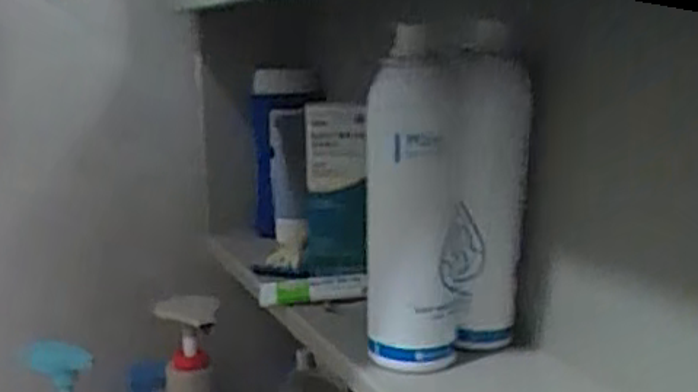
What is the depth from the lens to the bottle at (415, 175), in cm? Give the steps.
Edge pixels: (411, 23), (409, 371)
Real span across the line of sight ≈ 17.6 cm
Span in the image = √((411 - 409)² + (371 - 23)²) = 348 px
Focal length ≈ 850 px
Depth = focal length × real span / span in the image = 850 × 17.6 / 348 = 43.0 cm
